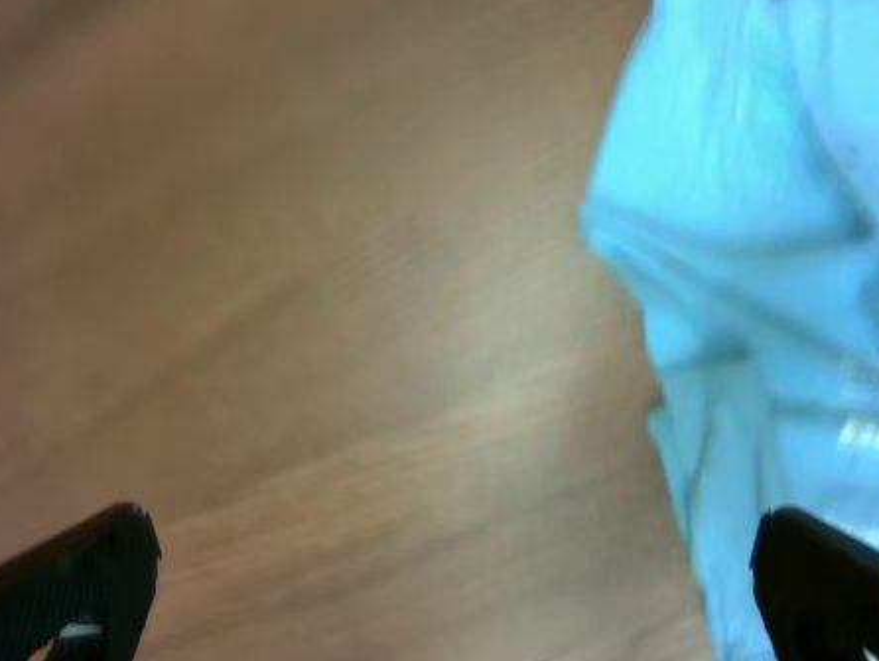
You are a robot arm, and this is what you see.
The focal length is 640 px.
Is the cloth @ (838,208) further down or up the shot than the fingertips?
In the shot, the cloth @ (838,208) appears further up.
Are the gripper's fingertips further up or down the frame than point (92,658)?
In the frame, the gripper's fingertips appear further up.
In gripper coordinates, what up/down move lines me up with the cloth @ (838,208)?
You'd move 2.6 cm down.
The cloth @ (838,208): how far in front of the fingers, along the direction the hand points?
Approximately 27.3 cm.
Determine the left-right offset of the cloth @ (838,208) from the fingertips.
Roughly 21.2 cm right.
